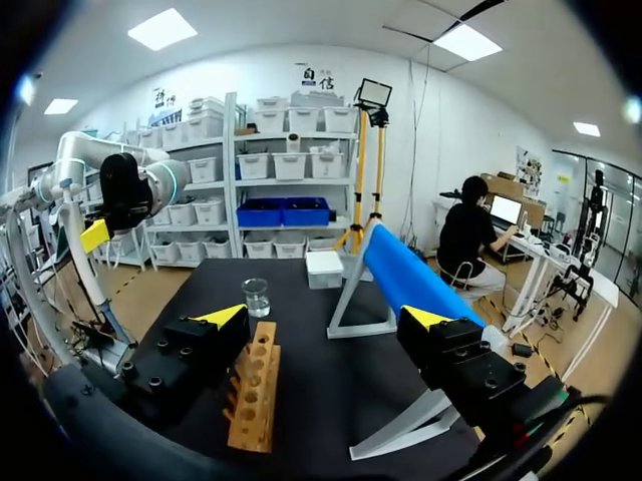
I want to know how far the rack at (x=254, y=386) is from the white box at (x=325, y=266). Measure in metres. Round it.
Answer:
roughly 0.43 metres
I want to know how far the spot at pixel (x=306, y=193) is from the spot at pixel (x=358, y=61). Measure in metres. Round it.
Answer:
roughly 1.79 metres
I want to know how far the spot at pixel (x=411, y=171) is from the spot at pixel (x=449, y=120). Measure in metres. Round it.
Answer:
roughly 1.01 metres
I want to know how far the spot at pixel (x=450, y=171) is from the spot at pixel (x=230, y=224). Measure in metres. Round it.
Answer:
roughly 2.82 metres
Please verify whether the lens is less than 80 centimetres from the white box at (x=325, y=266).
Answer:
yes
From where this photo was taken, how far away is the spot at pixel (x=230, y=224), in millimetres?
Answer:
1872 millimetres from the camera.
